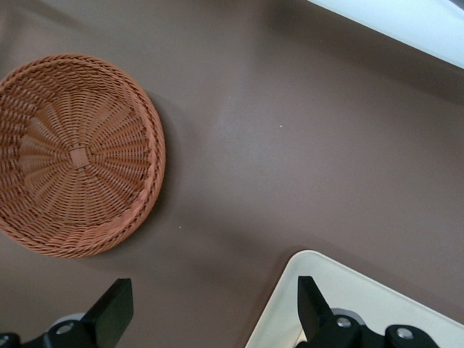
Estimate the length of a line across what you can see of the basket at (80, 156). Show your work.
Real size ≈ 28.8 cm
Edge pixels: (82, 55), (82, 256)
Size in the image = 256 - 55 = 201 px
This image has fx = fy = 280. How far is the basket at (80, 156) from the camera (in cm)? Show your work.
Depth = focal length × real size / size in the image = 280 × 28.8 / 201 = 40.1 cm
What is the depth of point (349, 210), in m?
0.428
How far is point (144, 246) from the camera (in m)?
0.449
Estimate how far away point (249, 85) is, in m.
0.440
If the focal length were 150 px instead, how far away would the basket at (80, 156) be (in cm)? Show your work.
Depth = focal length × real size / size in the image = 150 × 28.8 / 201 = 21.5 cm
